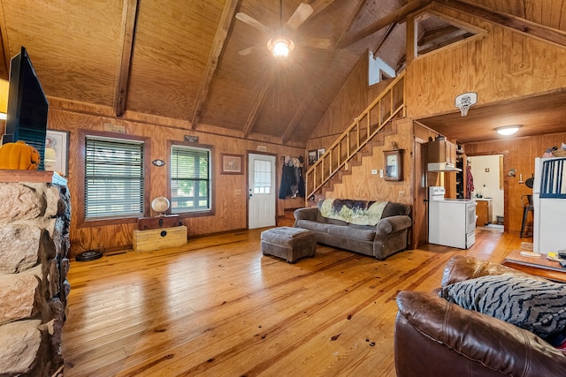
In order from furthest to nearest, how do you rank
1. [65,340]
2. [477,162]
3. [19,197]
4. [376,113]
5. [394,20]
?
[477,162], [376,113], [394,20], [65,340], [19,197]

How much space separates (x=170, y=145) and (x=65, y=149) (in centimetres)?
162

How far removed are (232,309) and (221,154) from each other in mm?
4147

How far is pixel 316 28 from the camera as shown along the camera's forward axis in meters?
5.09

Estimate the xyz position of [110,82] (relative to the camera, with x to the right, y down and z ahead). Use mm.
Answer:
(-2864, -1767, 4066)

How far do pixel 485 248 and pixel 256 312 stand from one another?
4432 millimetres

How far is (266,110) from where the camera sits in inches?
239

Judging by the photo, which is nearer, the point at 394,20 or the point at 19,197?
the point at 19,197

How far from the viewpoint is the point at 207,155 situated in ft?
18.5

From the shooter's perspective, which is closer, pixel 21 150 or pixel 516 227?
pixel 21 150

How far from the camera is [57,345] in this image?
1218 millimetres

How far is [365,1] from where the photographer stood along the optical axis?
16.4ft

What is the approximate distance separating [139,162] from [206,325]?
383cm

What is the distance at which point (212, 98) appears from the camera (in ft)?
16.7

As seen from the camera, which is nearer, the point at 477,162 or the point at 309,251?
the point at 309,251

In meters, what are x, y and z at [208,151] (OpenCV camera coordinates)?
(-1.73, -0.86, 5.65)

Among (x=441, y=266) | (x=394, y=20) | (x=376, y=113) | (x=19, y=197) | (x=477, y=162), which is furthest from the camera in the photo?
(x=477, y=162)

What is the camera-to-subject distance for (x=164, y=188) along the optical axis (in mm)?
4934

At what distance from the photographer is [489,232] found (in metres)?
5.76

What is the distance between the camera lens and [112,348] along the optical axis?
1736mm

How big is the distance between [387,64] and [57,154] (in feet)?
27.0

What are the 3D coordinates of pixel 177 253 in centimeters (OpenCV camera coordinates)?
(-177, 110, 410)

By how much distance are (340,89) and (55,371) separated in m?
7.43
